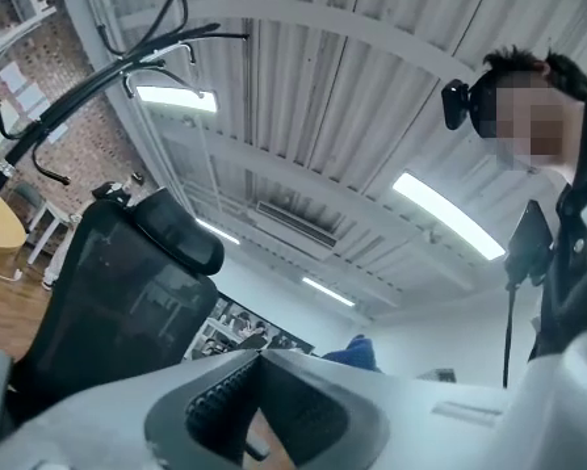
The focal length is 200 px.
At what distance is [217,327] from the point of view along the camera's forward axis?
270.9cm

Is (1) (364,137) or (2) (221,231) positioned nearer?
(1) (364,137)

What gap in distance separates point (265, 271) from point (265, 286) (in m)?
0.390

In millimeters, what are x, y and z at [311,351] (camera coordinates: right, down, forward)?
(507, 2676, 4233)

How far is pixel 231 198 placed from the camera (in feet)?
11.377

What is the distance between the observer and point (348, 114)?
1730 millimetres

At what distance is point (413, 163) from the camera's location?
182.1 cm

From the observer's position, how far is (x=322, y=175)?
8.172 feet

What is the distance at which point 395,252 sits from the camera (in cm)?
294.5

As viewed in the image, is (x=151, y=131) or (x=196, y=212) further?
(x=196, y=212)

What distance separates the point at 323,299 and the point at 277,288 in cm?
113.7

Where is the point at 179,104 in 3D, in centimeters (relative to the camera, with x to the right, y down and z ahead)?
(-108.5, -135.8, 159.5)

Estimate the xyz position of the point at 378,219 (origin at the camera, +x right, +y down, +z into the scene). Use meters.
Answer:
(1.043, -0.188, 2.413)

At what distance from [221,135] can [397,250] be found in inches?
119.71

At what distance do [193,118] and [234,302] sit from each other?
12.880ft

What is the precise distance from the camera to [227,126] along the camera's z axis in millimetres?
2384

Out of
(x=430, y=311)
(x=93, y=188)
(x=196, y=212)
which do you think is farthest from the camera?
(x=196, y=212)

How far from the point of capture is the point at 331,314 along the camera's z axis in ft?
14.975

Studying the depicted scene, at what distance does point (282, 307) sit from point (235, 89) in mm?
4300

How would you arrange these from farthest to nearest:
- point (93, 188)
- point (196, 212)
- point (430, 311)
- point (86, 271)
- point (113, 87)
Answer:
point (196, 212) → point (430, 311) → point (93, 188) → point (113, 87) → point (86, 271)

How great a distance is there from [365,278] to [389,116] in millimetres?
2933

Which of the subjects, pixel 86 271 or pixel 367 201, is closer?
pixel 86 271

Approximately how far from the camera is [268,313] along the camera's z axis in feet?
14.679
